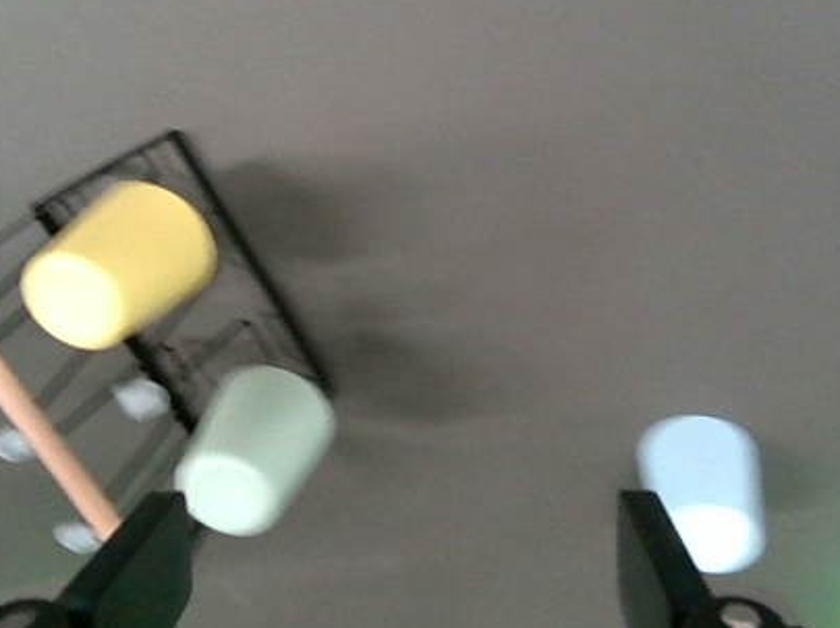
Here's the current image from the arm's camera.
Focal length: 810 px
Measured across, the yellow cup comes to 7.2cm.
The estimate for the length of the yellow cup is 10.4cm.
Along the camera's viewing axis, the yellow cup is 42.8cm out.
